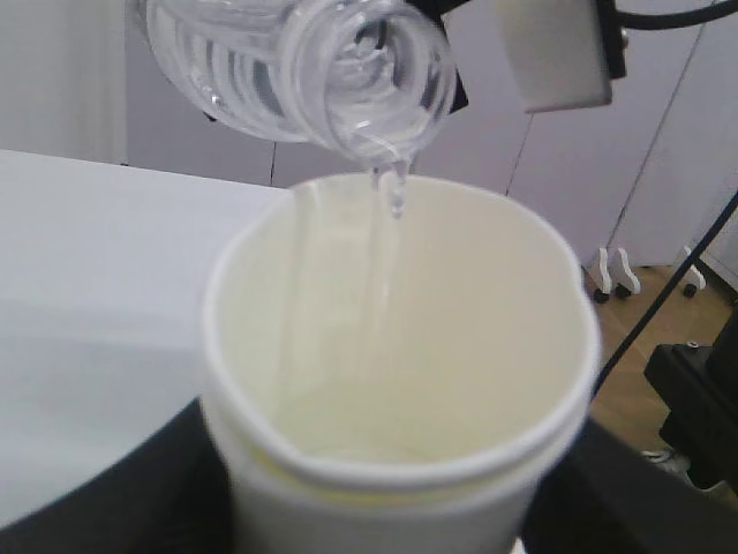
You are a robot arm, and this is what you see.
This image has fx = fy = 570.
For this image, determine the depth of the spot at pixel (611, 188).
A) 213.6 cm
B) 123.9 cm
A
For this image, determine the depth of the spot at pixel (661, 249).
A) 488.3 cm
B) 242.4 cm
B
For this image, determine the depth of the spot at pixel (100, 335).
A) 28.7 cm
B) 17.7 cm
A
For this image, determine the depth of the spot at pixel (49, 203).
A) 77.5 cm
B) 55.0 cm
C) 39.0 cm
C
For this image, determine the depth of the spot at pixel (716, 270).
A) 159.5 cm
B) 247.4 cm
B
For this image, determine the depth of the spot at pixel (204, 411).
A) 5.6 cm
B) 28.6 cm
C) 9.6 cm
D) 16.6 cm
C
